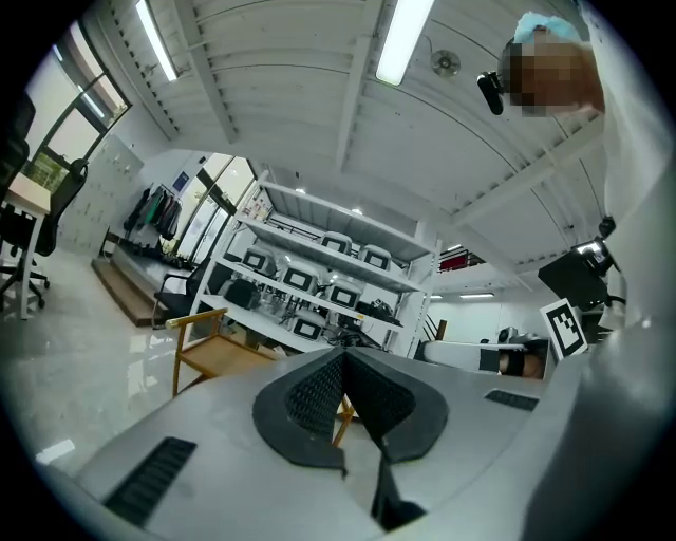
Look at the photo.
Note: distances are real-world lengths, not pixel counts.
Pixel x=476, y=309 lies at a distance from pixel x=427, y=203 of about 4.16 meters.
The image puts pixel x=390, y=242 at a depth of 1.72 meters.
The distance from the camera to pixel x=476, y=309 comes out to 4.10 meters.
